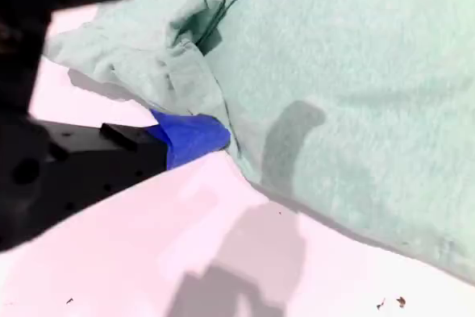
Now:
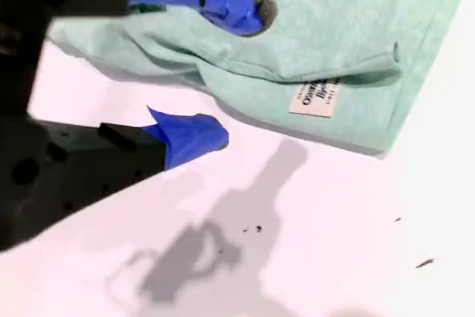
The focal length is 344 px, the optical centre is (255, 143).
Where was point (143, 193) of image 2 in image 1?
[216, 261]
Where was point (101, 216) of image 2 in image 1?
[161, 295]
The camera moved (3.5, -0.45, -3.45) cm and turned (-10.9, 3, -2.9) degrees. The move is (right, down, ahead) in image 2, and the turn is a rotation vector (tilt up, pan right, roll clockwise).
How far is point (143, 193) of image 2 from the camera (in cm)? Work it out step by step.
In image 1: (216, 261)
Lens distortion: too large to triangulate
Estimated depth ≈ 19.5 cm
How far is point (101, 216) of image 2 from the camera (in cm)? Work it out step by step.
In image 1: (161, 295)
Lens distortion: too large to triangulate
Estimated depth ≈ 20.5 cm
